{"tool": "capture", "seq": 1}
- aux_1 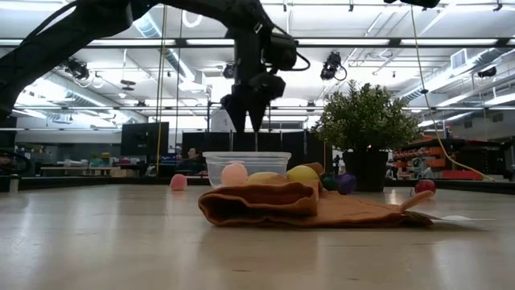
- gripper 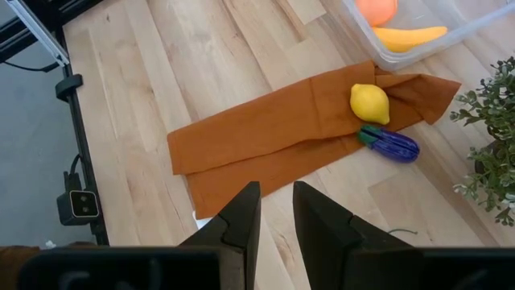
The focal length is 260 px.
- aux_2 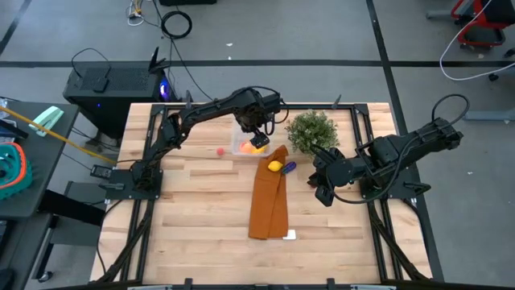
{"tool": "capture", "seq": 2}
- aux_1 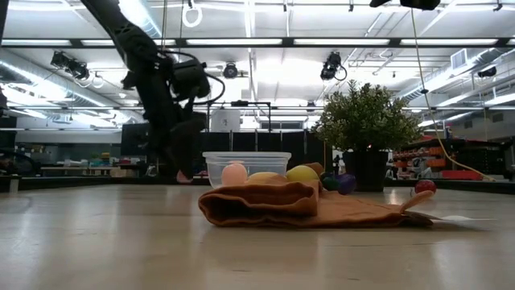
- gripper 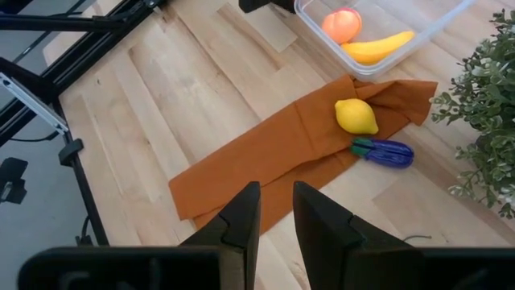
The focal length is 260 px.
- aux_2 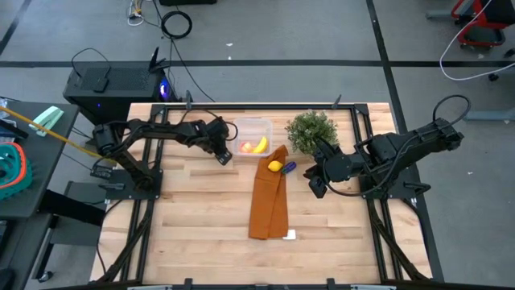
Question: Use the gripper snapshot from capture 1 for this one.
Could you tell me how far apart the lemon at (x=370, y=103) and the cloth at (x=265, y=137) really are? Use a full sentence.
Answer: The distance of the lemon at (x=370, y=103) from the cloth at (x=265, y=137) is about 14.5 cm.

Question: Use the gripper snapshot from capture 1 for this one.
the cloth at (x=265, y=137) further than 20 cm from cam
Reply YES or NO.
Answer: YES

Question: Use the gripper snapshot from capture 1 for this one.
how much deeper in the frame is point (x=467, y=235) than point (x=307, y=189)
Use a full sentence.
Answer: The camera's distance to point (x=467, y=235) is greater than its distance to point (x=307, y=189) by 20.3 cm.

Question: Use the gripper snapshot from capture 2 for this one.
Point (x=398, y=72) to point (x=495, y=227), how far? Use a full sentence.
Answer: Going straight from point (x=398, y=72) to point (x=495, y=227) covers 22.3 cm.

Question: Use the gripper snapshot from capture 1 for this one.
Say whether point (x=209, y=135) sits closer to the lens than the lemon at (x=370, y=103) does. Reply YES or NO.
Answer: NO

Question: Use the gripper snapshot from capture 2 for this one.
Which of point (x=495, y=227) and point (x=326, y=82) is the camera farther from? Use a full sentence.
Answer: Comparing point (x=326, y=82) and point (x=495, y=227), the more distant object is point (x=326, y=82).

